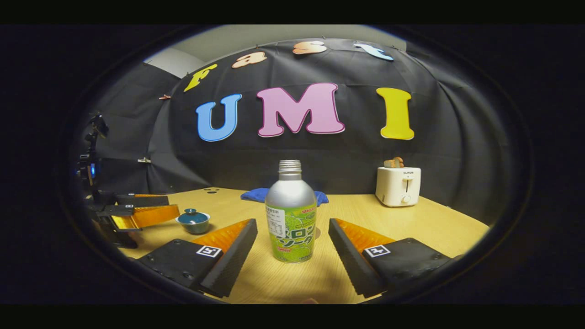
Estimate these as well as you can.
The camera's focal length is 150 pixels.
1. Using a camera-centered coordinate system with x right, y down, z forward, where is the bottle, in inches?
(-0.1, 1.8, 7.0)
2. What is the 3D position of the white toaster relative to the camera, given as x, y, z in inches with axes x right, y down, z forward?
(13.5, 1.7, 15.1)
